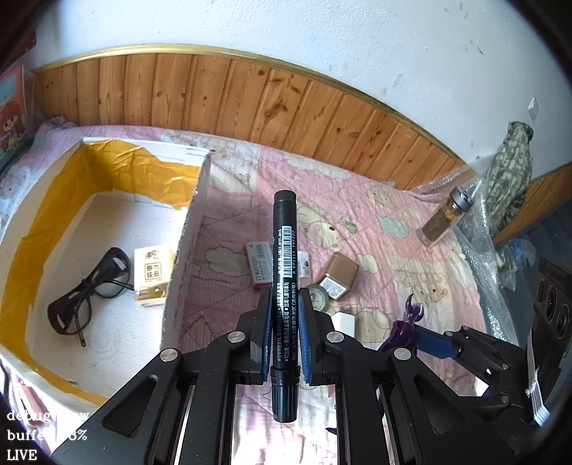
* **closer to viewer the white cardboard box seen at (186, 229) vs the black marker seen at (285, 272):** black marker
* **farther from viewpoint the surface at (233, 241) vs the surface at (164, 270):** surface at (233, 241)
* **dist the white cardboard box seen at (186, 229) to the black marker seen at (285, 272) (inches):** 4.3
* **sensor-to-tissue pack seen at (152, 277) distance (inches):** 8.9
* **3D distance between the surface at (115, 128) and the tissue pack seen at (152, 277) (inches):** 17.9
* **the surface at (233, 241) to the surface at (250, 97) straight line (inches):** 13.7
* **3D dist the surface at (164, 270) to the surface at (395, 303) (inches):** 14.8
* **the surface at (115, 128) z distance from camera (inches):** 15.4
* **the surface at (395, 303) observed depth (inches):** 14.0
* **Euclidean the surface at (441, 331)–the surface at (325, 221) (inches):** 13.6
